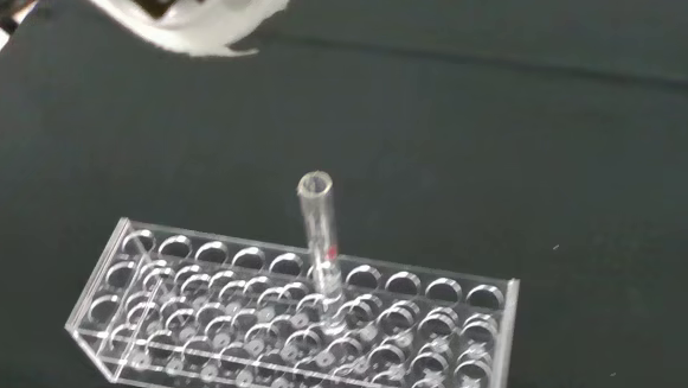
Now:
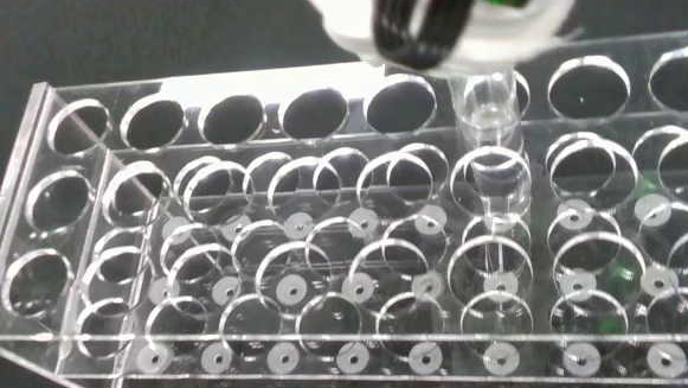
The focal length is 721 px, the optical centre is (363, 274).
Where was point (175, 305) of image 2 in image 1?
[163, 334]
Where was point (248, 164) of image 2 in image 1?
[212, 276]
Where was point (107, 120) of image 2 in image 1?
[153, 243]
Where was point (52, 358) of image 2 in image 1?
[97, 347]
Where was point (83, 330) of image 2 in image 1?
[116, 336]
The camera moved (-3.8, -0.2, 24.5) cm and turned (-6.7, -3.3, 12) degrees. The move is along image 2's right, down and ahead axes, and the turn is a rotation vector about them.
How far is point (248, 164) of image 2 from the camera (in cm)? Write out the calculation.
In image 1: (212, 276)
Lens distortion: small
With the camera's turn undone = (212, 276) rotated by (6.7, 3.3, -12) degrees = (249, 219)
Shift in y = 219 − 164 = 55 px
Pixels from centre = 219 − 274 = -55 px
Depth = (focal length × move down − pixels from centre × move ahead) / shift = (721 × (-0.2) − (-55) × 24.5) / 55 = (-144.2 − (-1347.5)) / 55 = 1203.3 / 55 = 21.9 cm
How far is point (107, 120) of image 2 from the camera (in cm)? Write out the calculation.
In image 1: (153, 243)
Lens distortion: small
With the camera's turn undone = (153, 243) rotated by (6.7, 3.3, -12) degrees = (185, 199)
Shift in y = 199 − 120 = 79 px
Pixels from centre = 199 − 274 = -75 px
Depth = (focal length × move down − pixels from centre × move ahead) / shift = (721 × (-0.2) − (-75) × 24.5) / 79 = (-144.2 − (-1837.5)) / 79 = 1693.3 / 79 = 21.4 cm
